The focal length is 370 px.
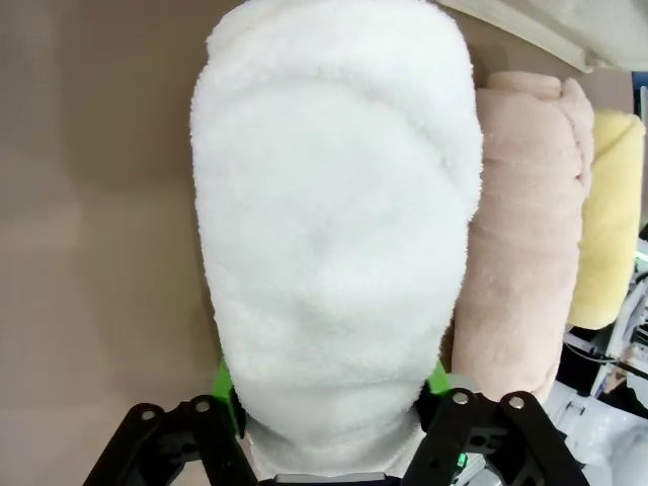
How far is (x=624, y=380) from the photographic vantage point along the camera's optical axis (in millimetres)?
1461

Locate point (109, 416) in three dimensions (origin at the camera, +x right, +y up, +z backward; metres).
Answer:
(-0.091, -0.072, -0.127)

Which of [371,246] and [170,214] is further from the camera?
[170,214]

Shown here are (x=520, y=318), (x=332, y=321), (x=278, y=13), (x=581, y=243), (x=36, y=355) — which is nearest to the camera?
(x=278, y=13)

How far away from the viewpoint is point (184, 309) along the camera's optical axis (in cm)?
13.8

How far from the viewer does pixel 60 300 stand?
109 millimetres

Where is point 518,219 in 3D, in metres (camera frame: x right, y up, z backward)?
(0.099, 0.015, -0.168)

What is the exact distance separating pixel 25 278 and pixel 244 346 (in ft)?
0.286

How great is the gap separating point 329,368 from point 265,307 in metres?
0.024

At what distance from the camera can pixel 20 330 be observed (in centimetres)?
10.2

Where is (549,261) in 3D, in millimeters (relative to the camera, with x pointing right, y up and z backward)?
(121, -7, -171)

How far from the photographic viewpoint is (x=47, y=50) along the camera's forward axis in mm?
86

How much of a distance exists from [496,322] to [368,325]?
13.2 centimetres

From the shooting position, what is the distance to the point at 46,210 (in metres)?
0.101

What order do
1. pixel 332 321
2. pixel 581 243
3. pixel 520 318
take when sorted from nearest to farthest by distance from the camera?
pixel 332 321, pixel 520 318, pixel 581 243

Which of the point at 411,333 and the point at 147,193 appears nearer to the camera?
the point at 411,333

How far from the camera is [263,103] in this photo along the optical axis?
0.226 feet

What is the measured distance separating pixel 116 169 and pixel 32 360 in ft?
0.270

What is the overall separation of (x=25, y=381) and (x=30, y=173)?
8.1 cm

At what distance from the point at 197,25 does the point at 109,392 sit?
0.487 feet

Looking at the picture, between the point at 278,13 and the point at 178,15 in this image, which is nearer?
the point at 278,13

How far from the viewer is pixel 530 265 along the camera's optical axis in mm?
172

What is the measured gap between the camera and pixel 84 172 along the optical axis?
10.6 centimetres
